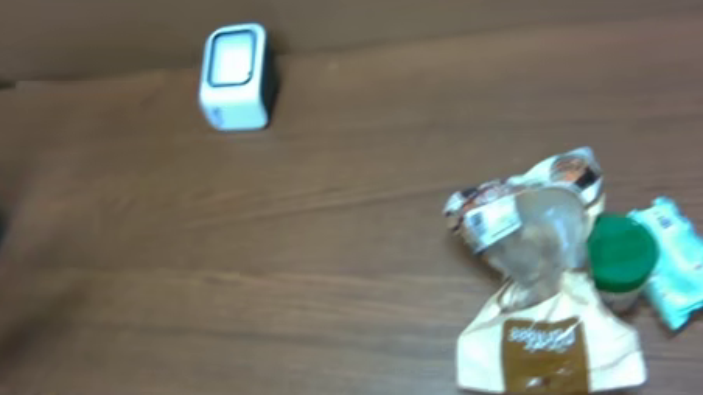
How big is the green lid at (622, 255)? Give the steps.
Actual size: about 6.7 cm
Edges: (622, 215), (622, 291)
Size in pixels = 291 - 215 = 76 px
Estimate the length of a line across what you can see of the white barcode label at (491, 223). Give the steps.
Actual size: about 5.0 cm
Edges: (466, 234), (517, 214)
Size in pixels = sqrt((517 - 466)^2 + (234 - 214)^2) = 55 px
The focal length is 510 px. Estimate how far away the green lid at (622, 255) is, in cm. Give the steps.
Distance from the camera = focal length * actual size / size in pixels = 510 * 6.7 / 76 = 45.0 cm
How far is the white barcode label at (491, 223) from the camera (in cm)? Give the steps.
Distance from the camera = focal length * actual size / size in pixels = 510 * 5.0 / 55 = 46.4 cm
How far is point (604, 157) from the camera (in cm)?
55.8
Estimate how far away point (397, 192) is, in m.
0.610
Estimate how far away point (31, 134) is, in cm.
87.0
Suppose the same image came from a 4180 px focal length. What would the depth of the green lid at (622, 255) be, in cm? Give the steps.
Distance from the camera = focal length * actual size / size in pixels = 4180 * 6.7 / 76 = 368.5 cm
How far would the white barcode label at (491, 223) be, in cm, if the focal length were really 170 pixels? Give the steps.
Distance from the camera = focal length * actual size / size in pixels = 170 * 5.0 / 55 = 15.5 cm
